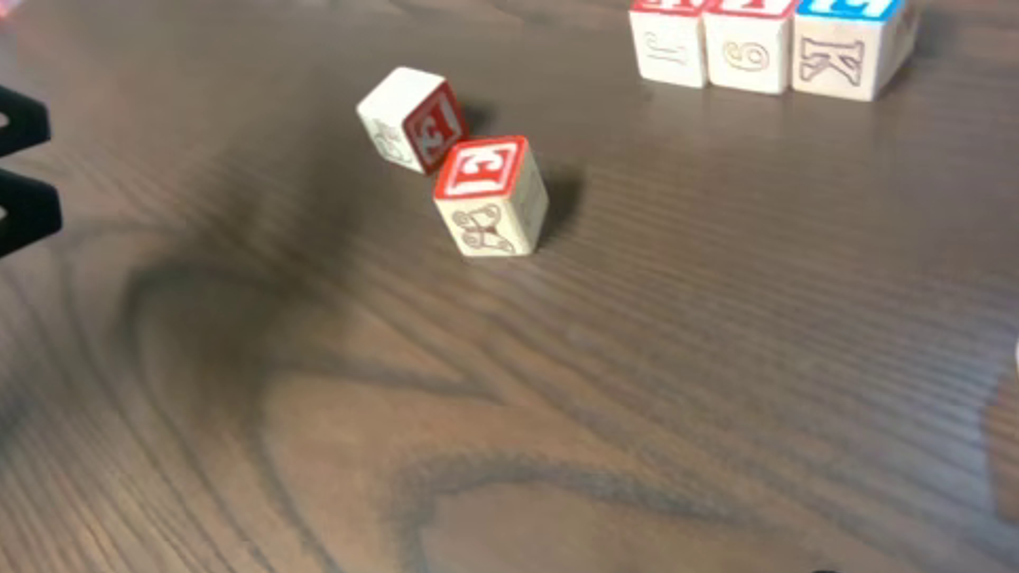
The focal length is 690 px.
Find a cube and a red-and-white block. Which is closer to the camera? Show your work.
Cube: pixel (853, 32), depth ≈ 21.9 cm
Red-and-white block: pixel (764, 62), depth ≈ 24.3 cm
Compare the depths: 21.9 < 24.3
Closer to the camera: cube
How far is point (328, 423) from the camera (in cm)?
24.4
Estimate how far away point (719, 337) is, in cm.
20.6
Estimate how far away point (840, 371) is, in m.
0.187
